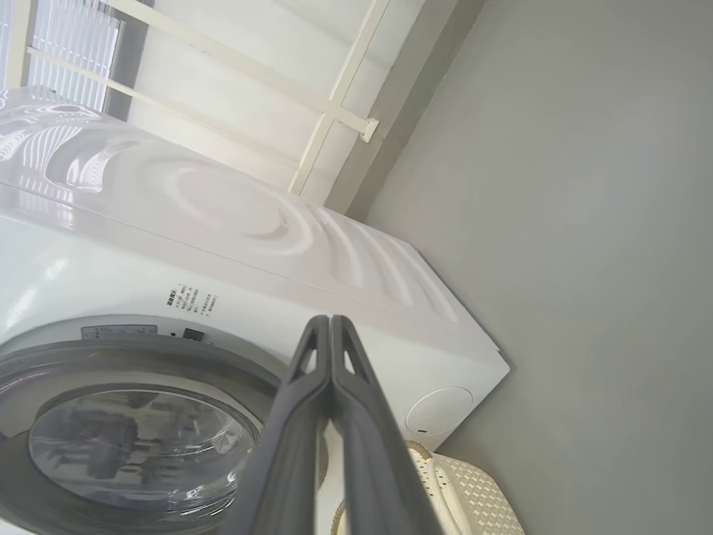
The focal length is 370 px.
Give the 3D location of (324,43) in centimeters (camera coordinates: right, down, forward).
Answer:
(-10.8, -70.6, 119.7)

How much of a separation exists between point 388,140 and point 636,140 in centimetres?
69.9

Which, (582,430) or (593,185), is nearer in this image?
(582,430)

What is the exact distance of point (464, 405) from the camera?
56.0 cm

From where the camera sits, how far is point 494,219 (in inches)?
28.63

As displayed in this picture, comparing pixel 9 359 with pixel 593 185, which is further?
pixel 593 185

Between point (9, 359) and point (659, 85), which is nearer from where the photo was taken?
point (9, 359)

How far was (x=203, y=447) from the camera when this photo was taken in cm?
58.6

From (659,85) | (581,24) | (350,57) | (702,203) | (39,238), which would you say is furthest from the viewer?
(350,57)

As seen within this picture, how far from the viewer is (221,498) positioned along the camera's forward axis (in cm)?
52.8

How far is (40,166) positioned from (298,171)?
93.5cm

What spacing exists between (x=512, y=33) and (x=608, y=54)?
1.044 ft

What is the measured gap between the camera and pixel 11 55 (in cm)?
88.5

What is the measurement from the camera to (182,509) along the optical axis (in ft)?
1.752

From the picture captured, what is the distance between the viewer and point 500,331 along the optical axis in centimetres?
61.7

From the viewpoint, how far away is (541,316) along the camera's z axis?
1.852 ft

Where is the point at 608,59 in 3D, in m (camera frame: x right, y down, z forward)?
(0.395, -0.327, 0.626)

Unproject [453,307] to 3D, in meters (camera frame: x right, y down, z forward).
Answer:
(0.166, 0.071, 0.657)

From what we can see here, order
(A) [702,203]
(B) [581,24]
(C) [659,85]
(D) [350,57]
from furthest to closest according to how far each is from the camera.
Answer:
(D) [350,57]
(B) [581,24]
(C) [659,85]
(A) [702,203]

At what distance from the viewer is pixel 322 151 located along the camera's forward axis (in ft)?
4.407

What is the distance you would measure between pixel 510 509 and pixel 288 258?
0.447 m

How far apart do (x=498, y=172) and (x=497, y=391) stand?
428mm

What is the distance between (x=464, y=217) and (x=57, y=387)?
0.744 metres
